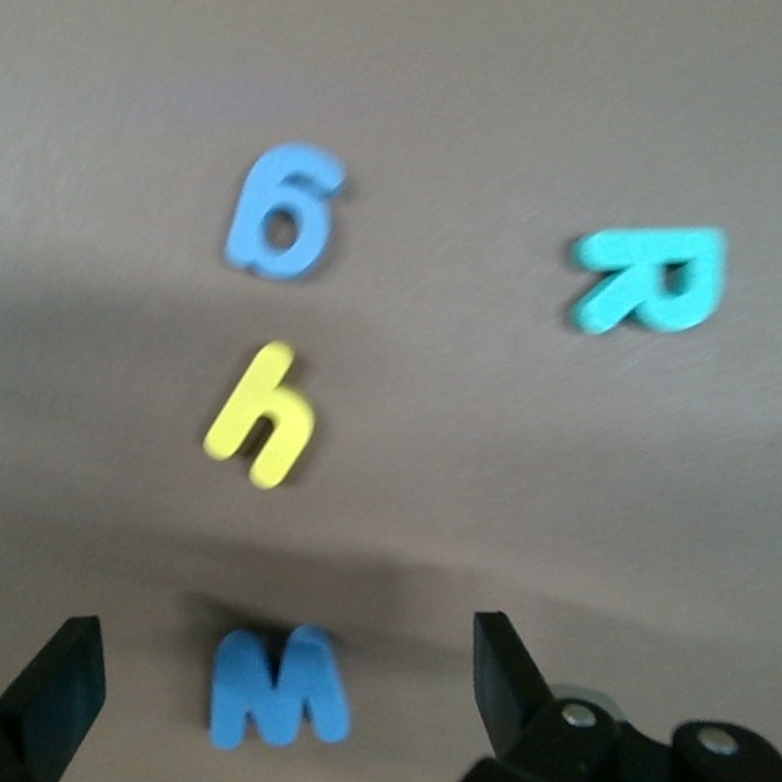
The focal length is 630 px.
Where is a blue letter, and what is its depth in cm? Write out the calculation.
Position in the image: (292, 178)
Edge pixels: (266, 278), (305, 145)
Apparent span = √((305 - 266)² + (278 - 145)²) = 139 px
Actual span ≈ 3.5 cm
Distance from the camera = focal length × actual span / apparent span = 630 × 3.5 / 139 = 15.9 cm
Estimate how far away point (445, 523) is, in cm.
17.5
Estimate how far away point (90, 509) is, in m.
0.178
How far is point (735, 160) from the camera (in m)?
0.163
